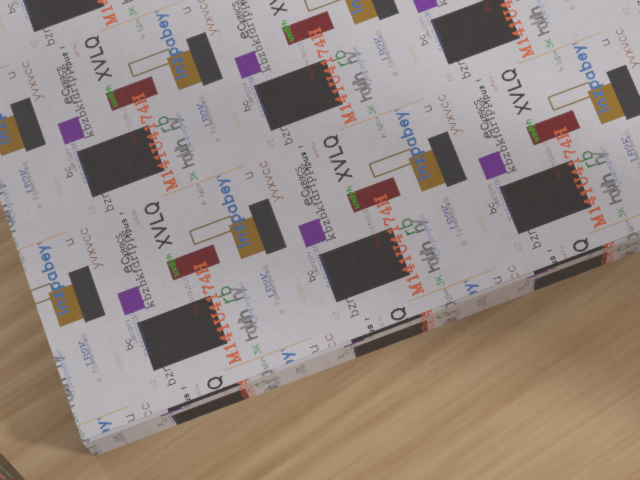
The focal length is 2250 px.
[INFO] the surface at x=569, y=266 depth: 706 mm
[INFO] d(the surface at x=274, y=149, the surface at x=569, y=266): 101 mm
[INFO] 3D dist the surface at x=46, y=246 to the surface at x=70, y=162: 29 mm
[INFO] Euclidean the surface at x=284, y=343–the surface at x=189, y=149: 71 mm
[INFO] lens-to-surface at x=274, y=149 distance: 717 mm
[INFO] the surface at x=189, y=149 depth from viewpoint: 719 mm
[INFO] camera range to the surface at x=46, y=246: 714 mm
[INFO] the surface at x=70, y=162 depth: 721 mm
